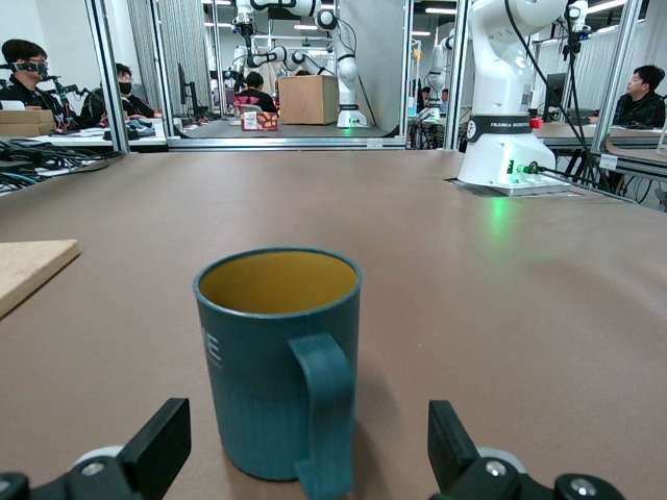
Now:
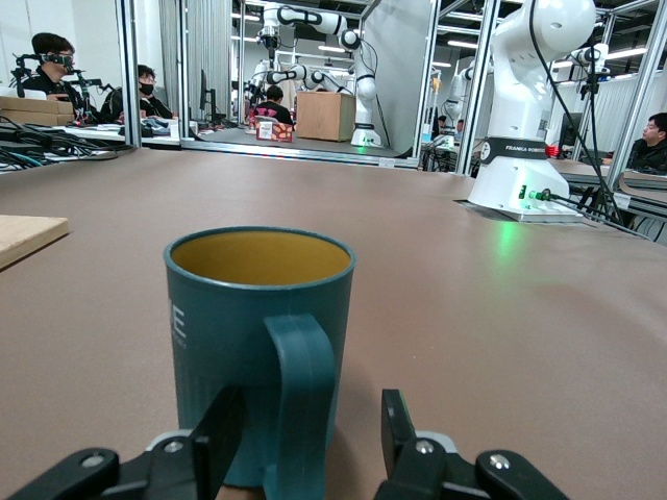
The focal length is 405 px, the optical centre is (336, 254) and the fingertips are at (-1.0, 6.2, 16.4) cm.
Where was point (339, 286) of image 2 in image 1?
[349, 304]
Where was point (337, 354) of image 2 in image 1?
[352, 363]
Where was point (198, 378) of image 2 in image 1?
[236, 394]
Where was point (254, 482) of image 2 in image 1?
[291, 475]
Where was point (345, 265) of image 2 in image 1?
[353, 282]
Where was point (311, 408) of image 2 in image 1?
[336, 413]
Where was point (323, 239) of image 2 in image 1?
[330, 255]
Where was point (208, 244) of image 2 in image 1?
[229, 270]
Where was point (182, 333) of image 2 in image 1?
[218, 357]
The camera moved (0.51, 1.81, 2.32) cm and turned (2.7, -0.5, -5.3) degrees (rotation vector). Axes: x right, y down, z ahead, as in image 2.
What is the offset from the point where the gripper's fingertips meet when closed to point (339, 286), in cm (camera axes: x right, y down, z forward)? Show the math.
Match in image 1: (349, 304)
Lens distortion: small
Corrected for the turn = (349, 304) rotated by (-2.7, 0.5, 5.3) degrees = (347, 325)
Disparity in y = 325 - 286 = 39 px
Pixels from centre = 325 - 254 = 71 px
Depth = (focal length * move down - pixels from centre * move ahead) / disparity = (405 * 1.81 - 71 * 2.32) / 39 = (733.05 - 164.72) / 39 = 568.33 / 39 = 14.6 cm
Right of the camera = (x - centre x) * depth / focal length = (339 - 336) * 14.6 / 405 = 0.1 cm
Down from the camera = (y - centre y) * depth / focal length = (286 - 254) * 14.6 / 405 = 1.2 cm
Offset = (right, down, depth) - fingertips = (0.1, 1.2, 14.6) - (-1.0, 6.2, 16.4) = (1.1, -5.0, -1.8) cm
Would the fingertips close on that exact spot? no
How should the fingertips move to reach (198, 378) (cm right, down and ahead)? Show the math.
Match in image 1: (236, 394)
Lens distortion: small
Corrected for the turn = (236, 394) rotated by (-2.7, 0.5, 5.3) degrees = (224, 405)
Disparity in y = 405 - 378 = 27 px
Pixels from centre = 405 - 254 = 151 px
Depth = (focal length * move down - pixels from centre * move ahead) / disparity = (405 * 1.81 - 151 * 2.32) / 27 = (733.05 - 350.32) / 27 = 382.73 / 27 = 14.2 cm
Right of the camera = (x - centre x) * depth / focal length = (198 - 336) * 14.2 / 405 = -4.8 cm
Down from the camera = (y - centre y) * depth / focal length = (378 - 254) * 14.2 / 405 = 4.3 cm
Offset = (right, down, depth) - fingertips = (-4.8, 4.3, 14.2) - (-1.0, 6.2, 16.4) = (-3.8, -1.9, -2.2) cm
Would the fingertips close on that exact spot? no
